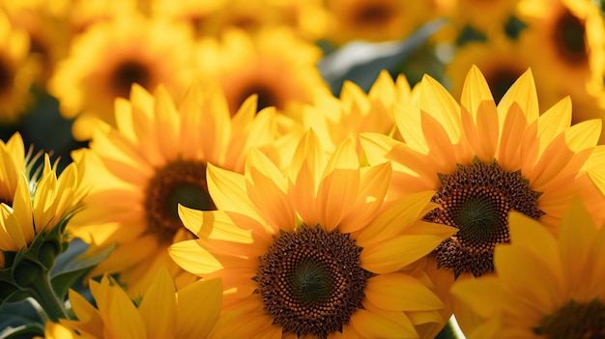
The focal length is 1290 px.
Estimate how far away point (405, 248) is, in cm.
80.6
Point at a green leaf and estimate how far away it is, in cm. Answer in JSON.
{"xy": [75, 267], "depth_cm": 95.4}
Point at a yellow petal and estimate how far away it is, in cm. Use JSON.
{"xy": [400, 294], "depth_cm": 80.7}
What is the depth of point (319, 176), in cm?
84.3
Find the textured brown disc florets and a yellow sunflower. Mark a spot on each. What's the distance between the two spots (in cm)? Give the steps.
Textured brown disc florets: pixel (478, 213), depth ≈ 86.2 cm
Yellow sunflower: pixel (159, 174), depth ≈ 106.5 cm
Offset across the image ≈ 23.8 cm
Depth offset = 106.5 - 86.2 = 20.3 cm
Total distance = √(offset across the image² + depth offset²) = √(23.8² + 20.3²) = 31.3 cm
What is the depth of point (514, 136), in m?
0.845
